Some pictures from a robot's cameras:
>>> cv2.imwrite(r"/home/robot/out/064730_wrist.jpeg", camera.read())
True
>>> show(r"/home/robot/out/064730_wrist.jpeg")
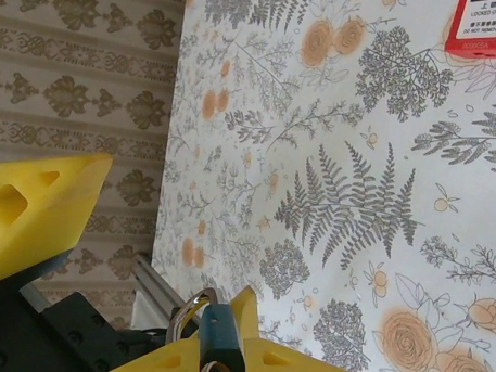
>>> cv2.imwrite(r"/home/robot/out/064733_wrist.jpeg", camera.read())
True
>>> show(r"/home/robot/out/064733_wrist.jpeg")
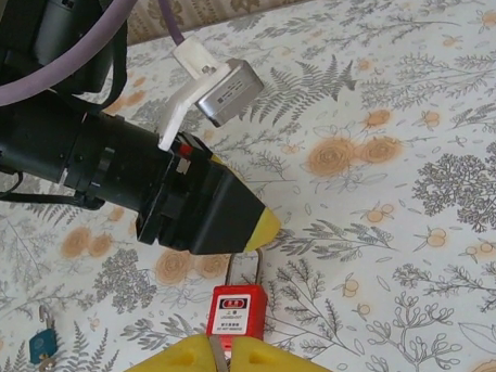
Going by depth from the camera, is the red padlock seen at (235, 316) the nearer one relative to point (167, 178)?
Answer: No
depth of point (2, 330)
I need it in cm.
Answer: 42 cm
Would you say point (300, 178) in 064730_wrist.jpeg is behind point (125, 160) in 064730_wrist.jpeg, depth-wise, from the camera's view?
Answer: No
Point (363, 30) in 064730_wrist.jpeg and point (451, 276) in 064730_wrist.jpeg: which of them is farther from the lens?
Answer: Point (363, 30) in 064730_wrist.jpeg
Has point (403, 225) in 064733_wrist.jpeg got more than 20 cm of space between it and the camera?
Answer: Yes
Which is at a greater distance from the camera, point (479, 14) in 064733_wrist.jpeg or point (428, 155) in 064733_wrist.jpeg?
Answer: Point (479, 14) in 064733_wrist.jpeg
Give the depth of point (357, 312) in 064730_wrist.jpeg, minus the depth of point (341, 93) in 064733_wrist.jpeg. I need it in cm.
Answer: -13 cm
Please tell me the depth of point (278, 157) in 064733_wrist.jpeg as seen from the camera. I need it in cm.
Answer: 42 cm
